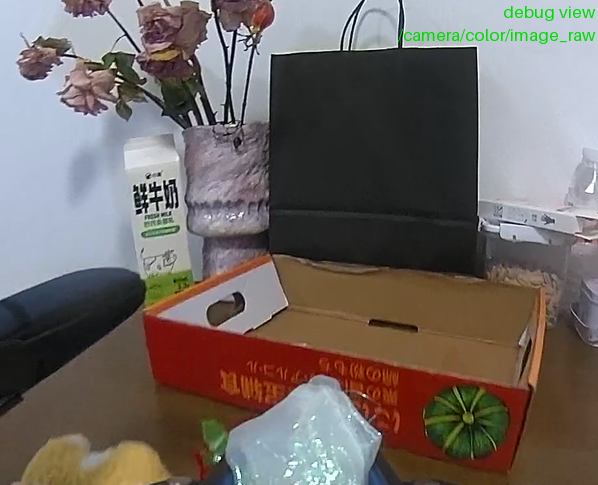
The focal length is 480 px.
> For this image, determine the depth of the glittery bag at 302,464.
112 mm.
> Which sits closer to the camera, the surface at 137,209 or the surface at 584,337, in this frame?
The surface at 584,337.
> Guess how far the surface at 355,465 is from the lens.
111 mm.
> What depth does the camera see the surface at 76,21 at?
785 mm.
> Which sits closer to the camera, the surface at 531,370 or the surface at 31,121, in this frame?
The surface at 531,370.
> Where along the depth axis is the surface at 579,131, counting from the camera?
564 mm.
